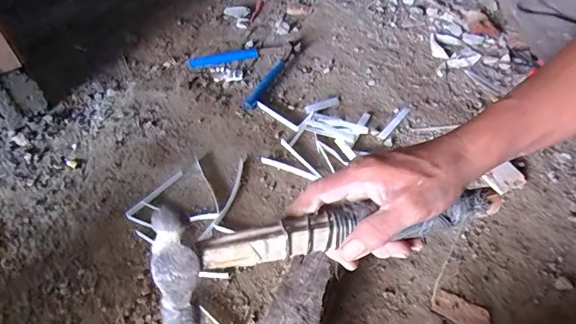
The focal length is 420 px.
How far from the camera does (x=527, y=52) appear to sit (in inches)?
32.02

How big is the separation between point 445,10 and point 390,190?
2.612 ft

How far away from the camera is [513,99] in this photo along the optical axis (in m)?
0.34

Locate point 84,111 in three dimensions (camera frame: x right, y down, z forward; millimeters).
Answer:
(-372, -92, 769)

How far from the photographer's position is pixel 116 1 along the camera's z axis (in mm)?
1044

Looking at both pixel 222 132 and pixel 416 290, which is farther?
pixel 222 132

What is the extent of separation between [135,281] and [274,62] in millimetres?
502

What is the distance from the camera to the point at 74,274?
1.784 feet

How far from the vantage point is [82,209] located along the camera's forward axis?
0.61 metres

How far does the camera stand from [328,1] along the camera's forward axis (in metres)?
1.02

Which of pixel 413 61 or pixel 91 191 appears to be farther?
pixel 413 61

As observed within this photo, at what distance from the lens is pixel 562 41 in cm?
46.3

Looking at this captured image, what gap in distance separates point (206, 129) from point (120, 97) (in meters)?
0.20

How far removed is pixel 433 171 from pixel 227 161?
41.2 cm

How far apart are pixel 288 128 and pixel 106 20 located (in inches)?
22.97

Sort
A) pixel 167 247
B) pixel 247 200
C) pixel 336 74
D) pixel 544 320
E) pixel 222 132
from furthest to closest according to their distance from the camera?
pixel 336 74
pixel 222 132
pixel 247 200
pixel 544 320
pixel 167 247

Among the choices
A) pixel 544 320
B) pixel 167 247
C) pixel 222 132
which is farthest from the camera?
pixel 222 132

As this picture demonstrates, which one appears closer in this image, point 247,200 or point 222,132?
point 247,200

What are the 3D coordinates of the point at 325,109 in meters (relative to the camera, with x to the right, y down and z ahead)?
(0.067, -0.092, 0.730)

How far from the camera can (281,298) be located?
1.515ft

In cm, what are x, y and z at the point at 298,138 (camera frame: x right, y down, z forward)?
(1.9, -3.9, 69.1)

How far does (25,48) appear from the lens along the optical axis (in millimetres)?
831

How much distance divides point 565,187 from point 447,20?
0.49 meters
